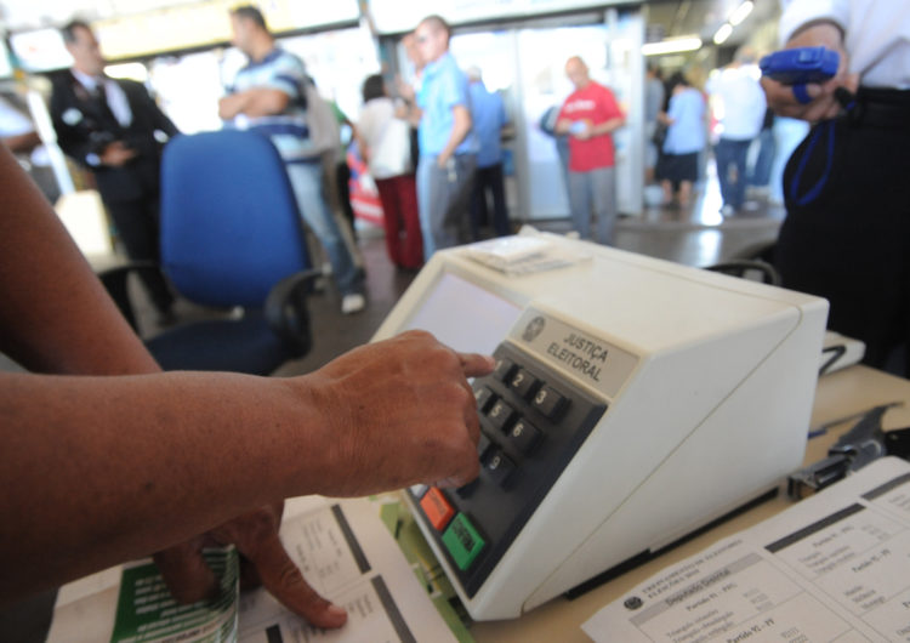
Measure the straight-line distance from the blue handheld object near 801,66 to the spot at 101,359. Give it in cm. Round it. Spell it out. One hundred three centimetres
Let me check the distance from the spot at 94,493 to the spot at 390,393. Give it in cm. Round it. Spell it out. Twenty-five centimetres
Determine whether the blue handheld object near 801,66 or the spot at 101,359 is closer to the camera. The spot at 101,359
